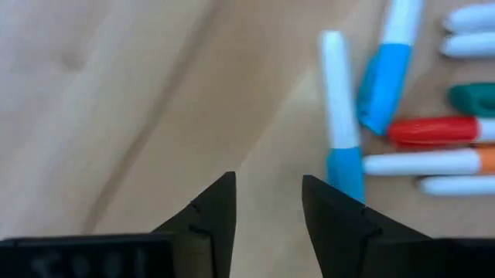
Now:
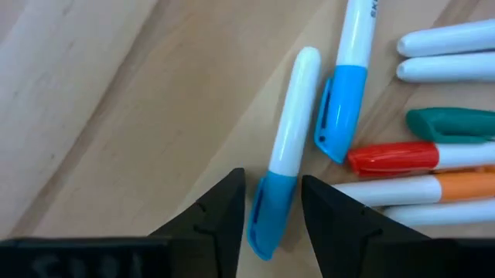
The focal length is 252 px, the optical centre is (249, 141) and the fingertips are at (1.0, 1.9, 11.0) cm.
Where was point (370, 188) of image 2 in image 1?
[408, 159]
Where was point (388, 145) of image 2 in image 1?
[428, 119]
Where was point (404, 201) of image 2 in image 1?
[442, 171]
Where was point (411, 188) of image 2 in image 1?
[449, 160]
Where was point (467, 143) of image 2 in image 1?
out of view
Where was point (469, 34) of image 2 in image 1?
out of view
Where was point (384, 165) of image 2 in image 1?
[424, 138]
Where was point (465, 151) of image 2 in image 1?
out of view
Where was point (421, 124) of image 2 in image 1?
[464, 99]
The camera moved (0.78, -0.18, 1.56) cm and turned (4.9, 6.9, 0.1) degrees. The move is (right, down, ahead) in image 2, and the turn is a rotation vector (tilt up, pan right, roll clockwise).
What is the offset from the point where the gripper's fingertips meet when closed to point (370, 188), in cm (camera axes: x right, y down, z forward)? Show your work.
Match in image 1: (408, 159)
Lens distortion: small
Corrected for the turn = (408, 159) rotated by (-4.9, -6.9, -0.1) degrees = (370, 179)
Disparity in y = 179 - 188 = -9 px, too small to triangulate
Estimated depth: about 10.4 cm
Right of the camera = (x - centre x) * depth / focal length = (370 - 249) * 10.4 / 252 = 5.0 cm
Down from the camera = (y - centre y) * depth / focal length = (188 - 141) * 10.4 / 252 = 1.9 cm
From the fingertips = (right, down, depth) - fingertips = (5.0, 1.9, 10.4) - (1.0, 1.9, 11.0) = (4.0, 0.0, -0.6) cm
Between the fingers? maybe
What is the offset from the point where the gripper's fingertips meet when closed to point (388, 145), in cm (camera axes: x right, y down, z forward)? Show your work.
Match in image 1: (428, 119)
Lens distortion: small
Corrected for the turn = (428, 119) rotated by (-4.9, -6.9, -0.1) degrees = (385, 141)
Disparity in y = 141 - 145 = -4 px, too small to triangulate
Estimated depth: about 10.2 cm
Right of the camera = (x - centre x) * depth / focal length = (388 - 249) * 10.2 / 252 = 5.6 cm
Down from the camera = (y - centre y) * depth / focal length = (145 - 141) * 10.2 / 252 = 0.2 cm
From the fingertips = (right, down, depth) - fingertips = (5.6, 0.2, 10.2) - (1.0, 1.9, 11.0) = (4.6, -1.7, -0.8) cm
Between the fingers? no
